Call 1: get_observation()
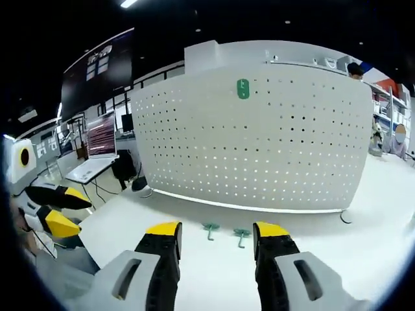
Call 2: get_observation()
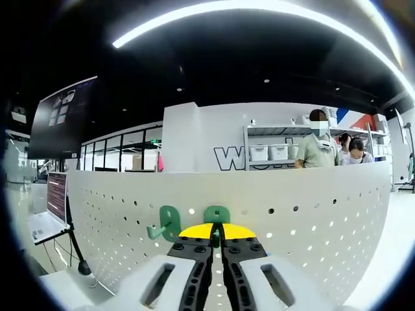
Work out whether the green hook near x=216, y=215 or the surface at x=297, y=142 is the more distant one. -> surface at x=297, y=142
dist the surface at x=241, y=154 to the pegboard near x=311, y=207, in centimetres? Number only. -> 253.8
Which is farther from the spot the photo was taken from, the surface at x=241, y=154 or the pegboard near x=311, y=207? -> surface at x=241, y=154
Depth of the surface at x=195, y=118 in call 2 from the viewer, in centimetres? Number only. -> 270.4
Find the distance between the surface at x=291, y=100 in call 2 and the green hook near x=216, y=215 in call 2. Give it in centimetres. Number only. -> 333.9
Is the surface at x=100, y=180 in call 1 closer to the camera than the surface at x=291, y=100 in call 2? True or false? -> True
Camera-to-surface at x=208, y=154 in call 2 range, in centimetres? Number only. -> 270.5
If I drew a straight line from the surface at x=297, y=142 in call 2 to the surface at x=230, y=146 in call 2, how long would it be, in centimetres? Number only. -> 142.7
